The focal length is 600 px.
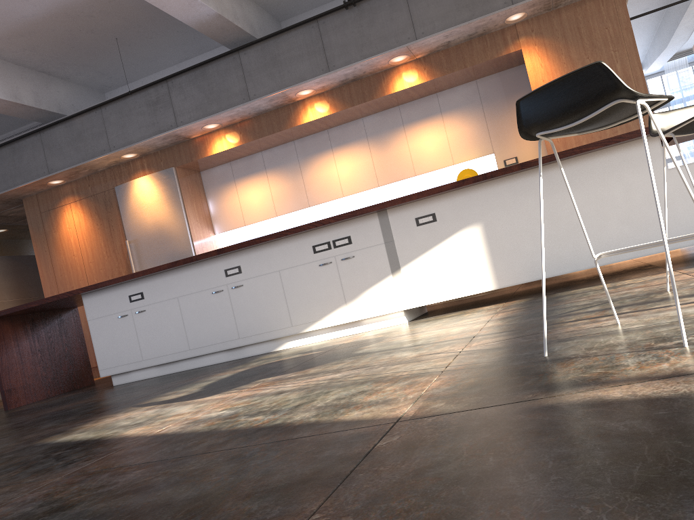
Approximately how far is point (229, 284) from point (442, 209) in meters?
1.96

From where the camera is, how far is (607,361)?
164cm

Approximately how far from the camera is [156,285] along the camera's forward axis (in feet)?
17.8

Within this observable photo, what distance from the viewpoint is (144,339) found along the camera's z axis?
5.49 metres

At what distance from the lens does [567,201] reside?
4330 millimetres

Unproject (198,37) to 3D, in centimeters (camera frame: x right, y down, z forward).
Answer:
(-223, -302, 768)

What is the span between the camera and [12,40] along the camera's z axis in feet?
22.0

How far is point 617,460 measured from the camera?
3.03 ft

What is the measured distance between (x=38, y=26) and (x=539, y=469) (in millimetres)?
7481

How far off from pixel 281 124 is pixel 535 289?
12.6 feet

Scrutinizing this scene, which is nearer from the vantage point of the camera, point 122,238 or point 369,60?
point 369,60

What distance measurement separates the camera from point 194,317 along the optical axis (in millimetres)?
5322

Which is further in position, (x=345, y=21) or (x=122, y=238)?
(x=122, y=238)

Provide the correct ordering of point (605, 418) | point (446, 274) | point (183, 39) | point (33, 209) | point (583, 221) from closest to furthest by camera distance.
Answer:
point (605, 418) < point (583, 221) < point (446, 274) < point (183, 39) < point (33, 209)

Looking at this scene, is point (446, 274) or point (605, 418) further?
point (446, 274)

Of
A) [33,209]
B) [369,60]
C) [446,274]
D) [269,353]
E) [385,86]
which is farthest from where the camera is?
[33,209]

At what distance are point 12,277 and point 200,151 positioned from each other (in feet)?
13.7

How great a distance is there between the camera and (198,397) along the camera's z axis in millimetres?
3075

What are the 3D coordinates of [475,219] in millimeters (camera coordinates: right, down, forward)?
(777, -409, 4537)

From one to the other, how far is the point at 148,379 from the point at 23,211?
17.6 ft

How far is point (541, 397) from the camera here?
142 cm

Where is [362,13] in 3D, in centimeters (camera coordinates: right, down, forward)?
(-11, -277, 639)

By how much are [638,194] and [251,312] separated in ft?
10.4
